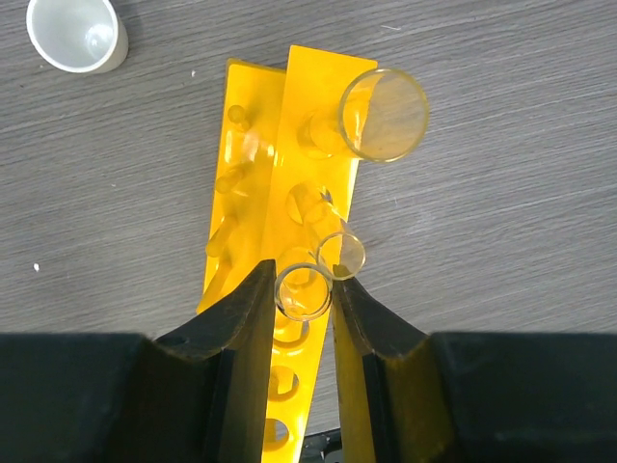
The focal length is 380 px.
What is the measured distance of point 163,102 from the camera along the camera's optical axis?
243 millimetres

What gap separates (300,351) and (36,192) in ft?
0.69

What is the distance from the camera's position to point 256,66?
0.22 meters

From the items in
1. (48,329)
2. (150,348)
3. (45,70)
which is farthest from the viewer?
(48,329)

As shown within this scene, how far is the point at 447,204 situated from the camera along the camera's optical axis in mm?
273

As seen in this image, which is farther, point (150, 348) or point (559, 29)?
point (559, 29)

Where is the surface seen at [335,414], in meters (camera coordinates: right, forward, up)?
(0.021, 0.308, -0.150)

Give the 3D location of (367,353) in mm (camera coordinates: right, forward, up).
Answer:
(10, 66, -21)

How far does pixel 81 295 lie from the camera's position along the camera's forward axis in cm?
26.9

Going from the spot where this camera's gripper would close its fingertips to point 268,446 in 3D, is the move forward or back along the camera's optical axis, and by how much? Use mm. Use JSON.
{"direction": "forward", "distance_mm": 39}

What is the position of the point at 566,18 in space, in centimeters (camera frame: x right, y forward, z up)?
(17.1, 24.9, 14.1)

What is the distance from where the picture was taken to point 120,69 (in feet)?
0.78

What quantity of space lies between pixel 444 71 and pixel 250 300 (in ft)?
0.72

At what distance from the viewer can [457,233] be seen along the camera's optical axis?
27.9cm

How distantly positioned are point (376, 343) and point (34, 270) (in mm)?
278

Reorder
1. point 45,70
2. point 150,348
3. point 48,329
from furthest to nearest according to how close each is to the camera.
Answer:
1. point 48,329
2. point 45,70
3. point 150,348

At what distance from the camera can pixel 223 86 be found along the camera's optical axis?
0.797 ft

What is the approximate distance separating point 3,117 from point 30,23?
0.07 m

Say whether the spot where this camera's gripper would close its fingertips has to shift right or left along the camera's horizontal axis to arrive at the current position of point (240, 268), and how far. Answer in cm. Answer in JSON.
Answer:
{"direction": "left", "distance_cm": 3.8}

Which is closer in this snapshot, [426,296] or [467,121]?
[467,121]

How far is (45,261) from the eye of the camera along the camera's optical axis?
261 mm

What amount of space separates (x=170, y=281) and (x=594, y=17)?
0.34 m

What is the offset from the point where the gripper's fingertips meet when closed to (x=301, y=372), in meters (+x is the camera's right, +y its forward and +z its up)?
(-0.001, 0.024, -0.047)

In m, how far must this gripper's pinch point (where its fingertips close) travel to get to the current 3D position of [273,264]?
0.01

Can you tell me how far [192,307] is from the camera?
10.90 inches

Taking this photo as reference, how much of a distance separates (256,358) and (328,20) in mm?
221
